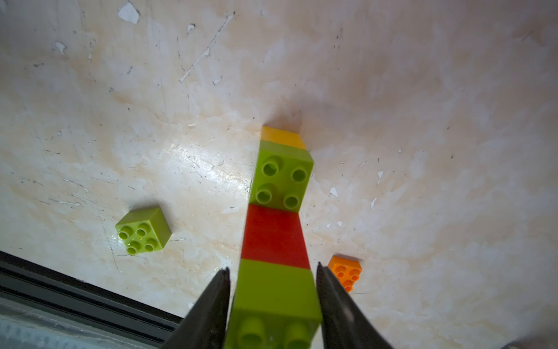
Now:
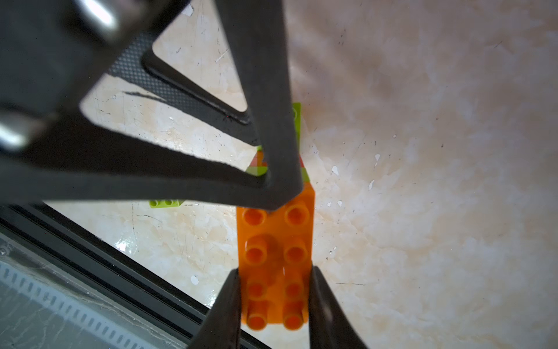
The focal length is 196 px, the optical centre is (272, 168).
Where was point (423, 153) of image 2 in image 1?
[431, 166]
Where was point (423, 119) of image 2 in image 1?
[433, 130]
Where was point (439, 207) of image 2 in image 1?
[444, 217]
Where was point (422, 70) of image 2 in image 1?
[434, 73]
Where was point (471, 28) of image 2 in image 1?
[497, 16]
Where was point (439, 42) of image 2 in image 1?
[457, 37]
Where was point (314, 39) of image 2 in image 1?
[303, 44]
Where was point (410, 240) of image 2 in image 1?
[413, 250]
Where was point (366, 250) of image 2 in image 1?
[367, 263]
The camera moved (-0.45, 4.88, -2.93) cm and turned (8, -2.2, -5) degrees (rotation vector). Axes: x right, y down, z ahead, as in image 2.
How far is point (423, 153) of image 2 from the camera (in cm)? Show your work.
In image 1: (431, 166)
Lens distortion: small
Without the rotation = (431, 166) rotated by (-8, 2.2, 5) degrees = (445, 209)
Shift in y = 209 - 153 = 56 px
Pixels from centre = 209 - 168 = 41 px
Depth = (focal length · move down - pixels from centre · move ahead) / shift = (196 · 4.88 - 41 · (-2.93)) / 56 = (956.48 - (-120.13)) / 56 = 1076.61 / 56 = 19.2 cm
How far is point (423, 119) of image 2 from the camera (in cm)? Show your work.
In image 1: (433, 130)
Lens distortion: small
Without the rotation = (433, 130) rotated by (-8, 2.2, 5) degrees = (445, 172)
Shift in y = 172 - 119 = 53 px
Pixels from centre = 172 - 168 = 4 px
Depth = (focal length · move down - pixels from centre · move ahead) / shift = (196 · 4.88 - 4 · (-2.93)) / 53 = (956.48 - (-11.72)) / 53 = 968.2 / 53 = 18.3 cm
